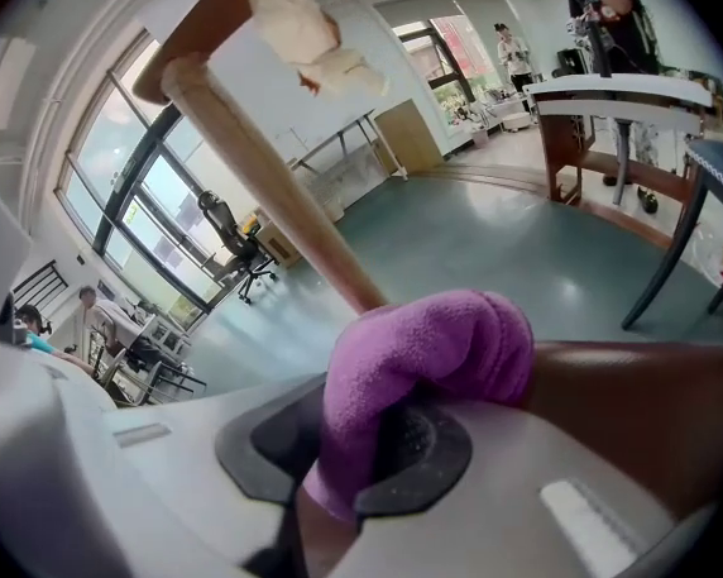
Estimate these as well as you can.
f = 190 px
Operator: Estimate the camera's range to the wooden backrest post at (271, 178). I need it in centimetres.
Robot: around 8.5 centimetres
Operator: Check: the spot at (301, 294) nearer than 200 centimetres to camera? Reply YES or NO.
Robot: YES
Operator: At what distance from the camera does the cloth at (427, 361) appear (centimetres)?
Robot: around 6.6 centimetres
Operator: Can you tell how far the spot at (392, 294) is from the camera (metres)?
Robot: around 0.795 metres
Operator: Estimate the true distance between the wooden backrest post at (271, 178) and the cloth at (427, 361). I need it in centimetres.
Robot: around 11.1 centimetres
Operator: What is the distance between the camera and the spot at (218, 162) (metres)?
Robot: around 1.851 metres
